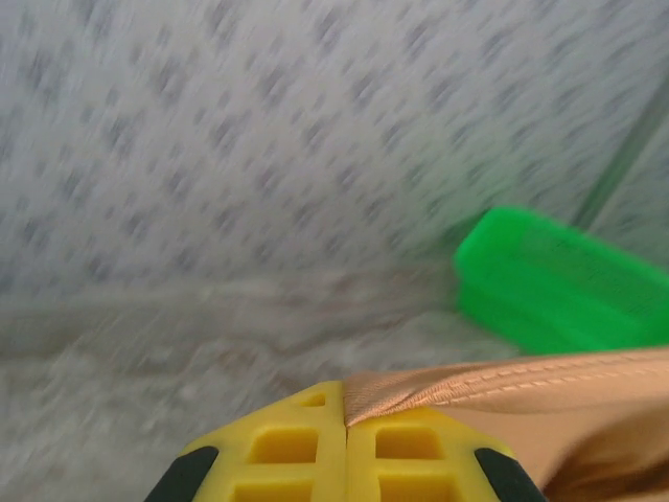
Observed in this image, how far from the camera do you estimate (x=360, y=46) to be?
1.589 ft

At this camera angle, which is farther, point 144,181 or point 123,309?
point 123,309

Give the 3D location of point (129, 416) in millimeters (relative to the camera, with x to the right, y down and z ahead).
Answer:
(-236, 185, 456)

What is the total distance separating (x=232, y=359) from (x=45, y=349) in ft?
0.742

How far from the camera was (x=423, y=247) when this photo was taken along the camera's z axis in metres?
0.765

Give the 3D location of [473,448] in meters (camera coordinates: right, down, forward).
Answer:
(0.021, 0.030, 0.063)

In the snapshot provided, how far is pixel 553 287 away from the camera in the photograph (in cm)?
74.1

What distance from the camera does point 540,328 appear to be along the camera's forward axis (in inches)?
21.58

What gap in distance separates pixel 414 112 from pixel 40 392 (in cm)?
57.7

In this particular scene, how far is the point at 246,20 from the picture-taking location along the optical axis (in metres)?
0.428

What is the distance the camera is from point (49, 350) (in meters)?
0.499

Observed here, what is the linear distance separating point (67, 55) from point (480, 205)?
63.3cm

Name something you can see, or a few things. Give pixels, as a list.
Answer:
- green mesh basket (554, 283)

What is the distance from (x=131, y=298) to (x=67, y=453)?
215 mm

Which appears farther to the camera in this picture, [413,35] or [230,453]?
[413,35]

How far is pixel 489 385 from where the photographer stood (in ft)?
0.279

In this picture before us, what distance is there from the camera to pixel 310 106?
0.514 metres

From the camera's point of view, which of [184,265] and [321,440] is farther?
[184,265]
